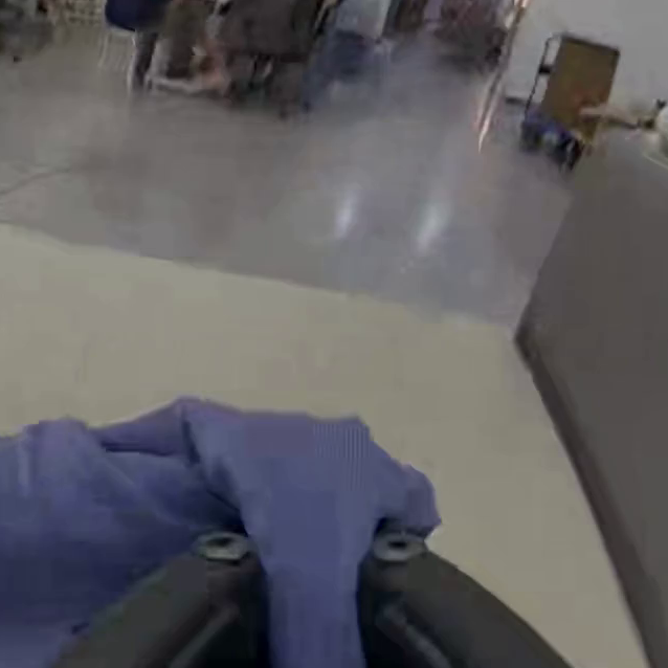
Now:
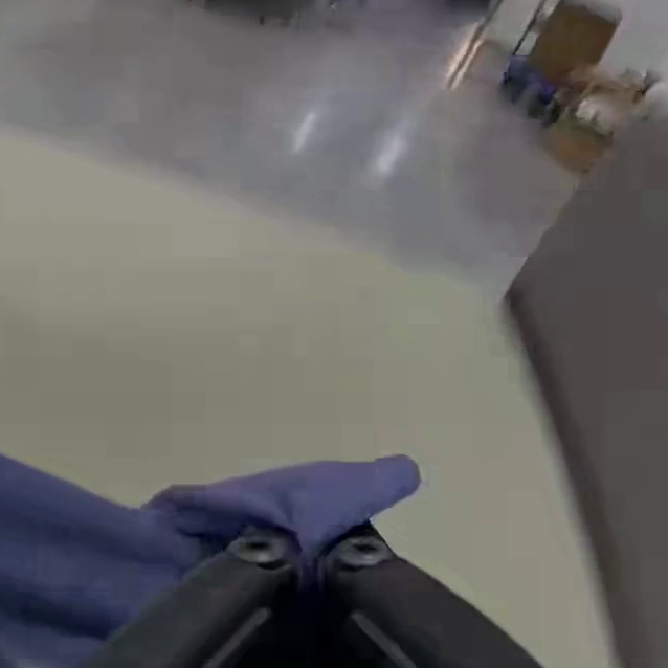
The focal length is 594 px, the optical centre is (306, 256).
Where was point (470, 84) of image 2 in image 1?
[492, 142]
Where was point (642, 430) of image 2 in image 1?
[631, 410]
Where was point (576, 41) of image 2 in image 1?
[583, 81]
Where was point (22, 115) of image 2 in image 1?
[80, 227]
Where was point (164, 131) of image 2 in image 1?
[209, 227]
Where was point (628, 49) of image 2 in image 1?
[634, 79]
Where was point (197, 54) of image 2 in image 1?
[229, 153]
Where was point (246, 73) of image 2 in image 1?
[276, 164]
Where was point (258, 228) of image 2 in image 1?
[297, 296]
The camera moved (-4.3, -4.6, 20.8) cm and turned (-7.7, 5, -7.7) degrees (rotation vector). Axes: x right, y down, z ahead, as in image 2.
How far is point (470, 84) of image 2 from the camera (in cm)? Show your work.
In image 1: (492, 142)
Lens distortion: too large to triangulate
Depth ≈ 490.1 cm
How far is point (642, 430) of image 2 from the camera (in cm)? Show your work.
In image 1: (631, 410)
Lens distortion: too large to triangulate
Depth ≈ 70.0 cm
